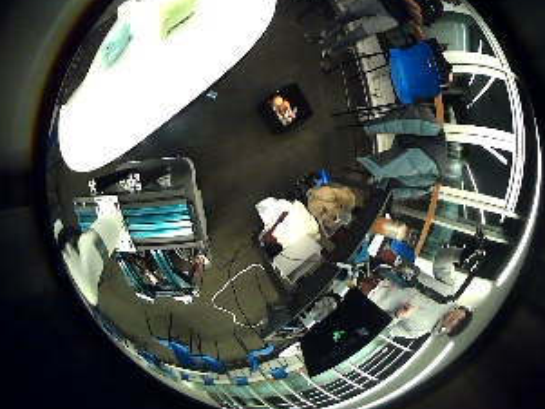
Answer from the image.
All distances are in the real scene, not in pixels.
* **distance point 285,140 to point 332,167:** 67.5 centimetres
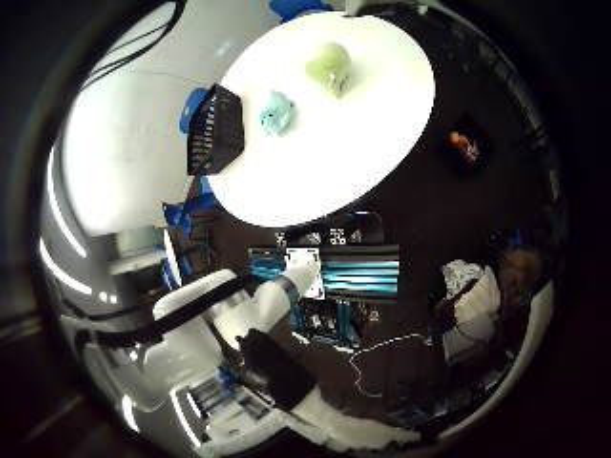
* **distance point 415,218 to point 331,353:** 175.7 centimetres
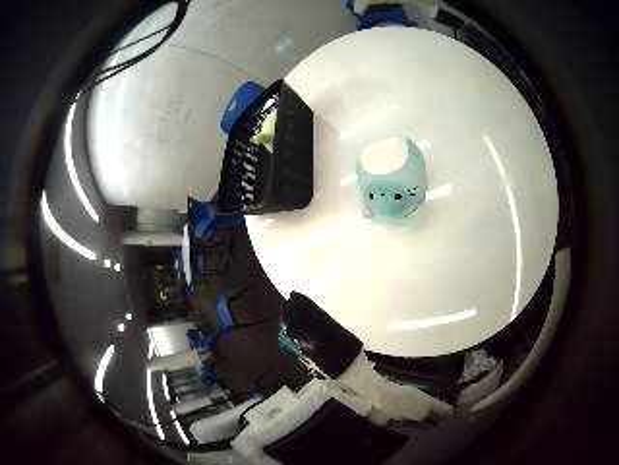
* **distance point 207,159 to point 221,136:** 58.4 centimetres
